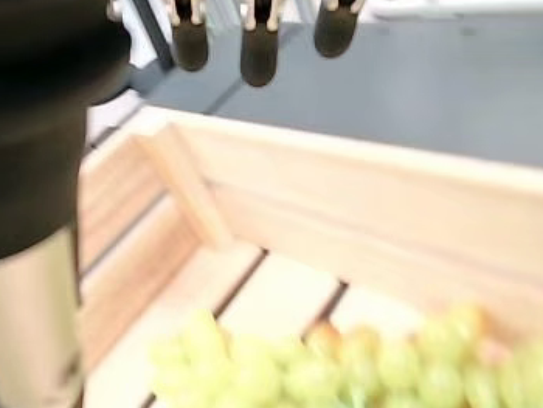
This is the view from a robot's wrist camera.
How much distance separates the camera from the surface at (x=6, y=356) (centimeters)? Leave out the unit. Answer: 7.2
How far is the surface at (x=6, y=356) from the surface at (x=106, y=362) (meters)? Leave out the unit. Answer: 0.272
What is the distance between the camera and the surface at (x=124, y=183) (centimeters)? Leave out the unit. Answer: 32.8
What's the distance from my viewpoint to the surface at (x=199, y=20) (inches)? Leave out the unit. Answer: 6.1
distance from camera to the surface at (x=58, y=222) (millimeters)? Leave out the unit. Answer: 68
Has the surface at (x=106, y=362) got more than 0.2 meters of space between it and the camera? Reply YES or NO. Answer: YES
